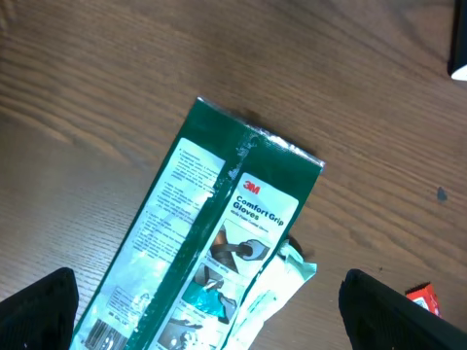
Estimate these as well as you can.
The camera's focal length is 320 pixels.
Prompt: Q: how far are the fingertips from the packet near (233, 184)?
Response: 207 millimeters

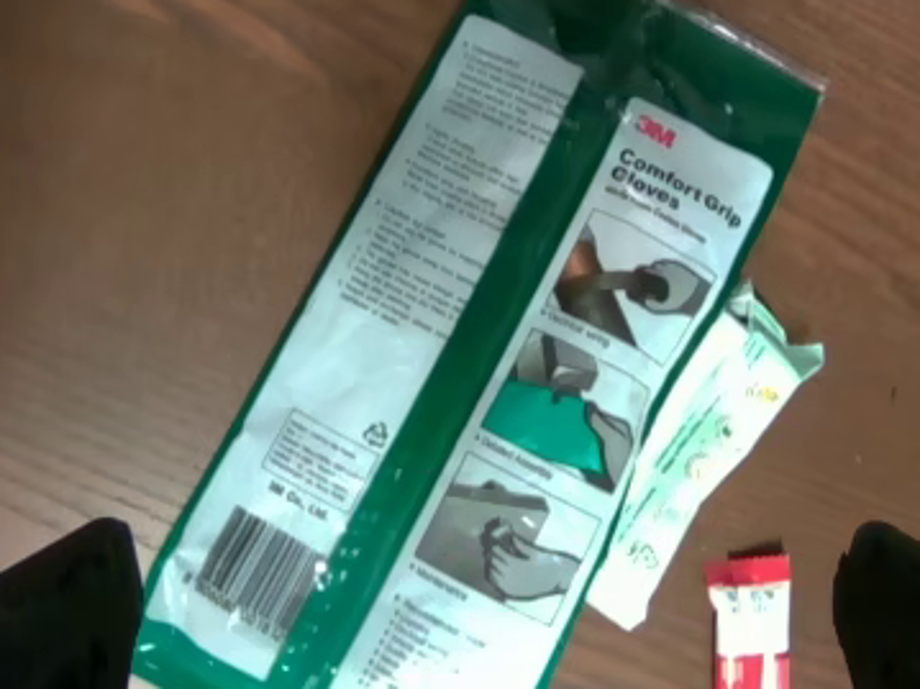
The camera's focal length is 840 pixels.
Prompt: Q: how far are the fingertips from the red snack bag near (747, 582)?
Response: 259 millimeters

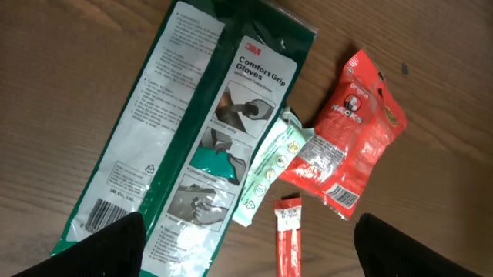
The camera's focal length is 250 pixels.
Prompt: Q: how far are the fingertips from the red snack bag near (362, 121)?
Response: 213 millimeters

